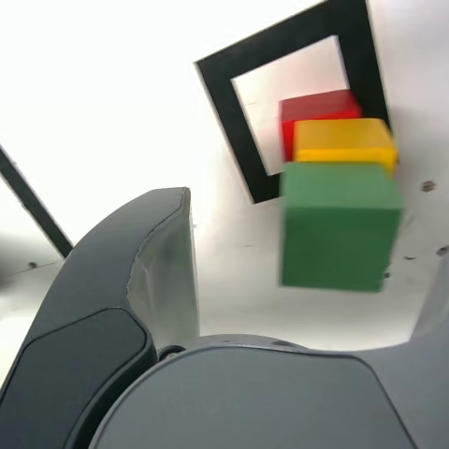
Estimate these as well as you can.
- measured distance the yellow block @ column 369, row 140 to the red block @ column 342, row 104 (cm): 4.6
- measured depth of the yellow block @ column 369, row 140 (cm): 15.8
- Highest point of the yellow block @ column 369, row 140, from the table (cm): 8.2
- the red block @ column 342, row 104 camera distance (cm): 19.4
